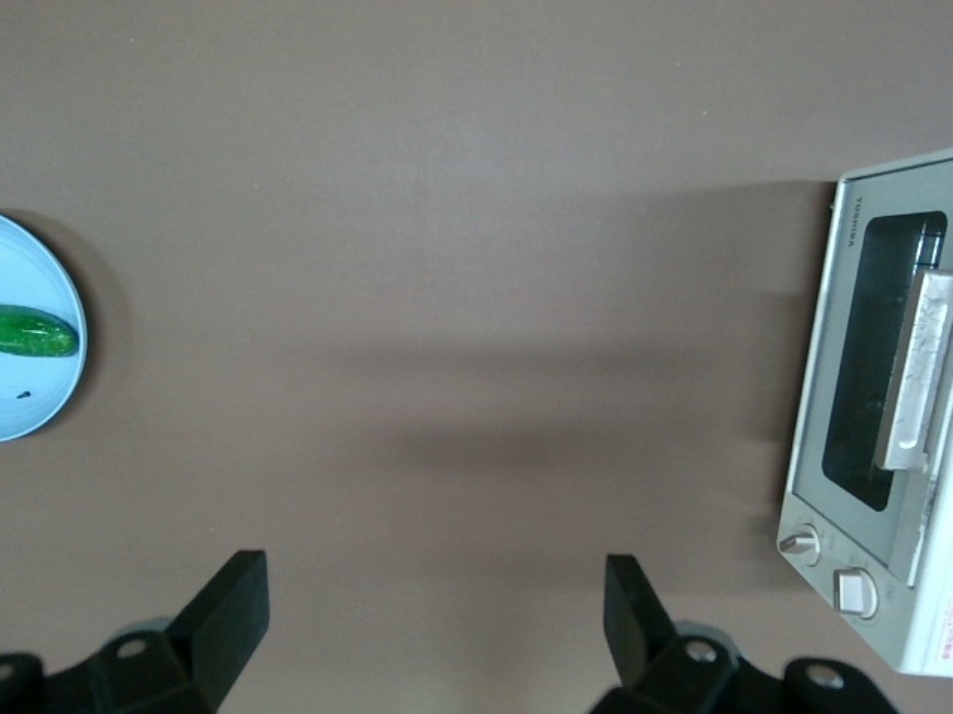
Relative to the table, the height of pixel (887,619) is 18.1 cm.
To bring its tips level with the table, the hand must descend 40.8 cm.
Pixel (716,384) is 0.0 cm above the table.
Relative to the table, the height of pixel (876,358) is 10.8 cm.
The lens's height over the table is 55.1 cm.
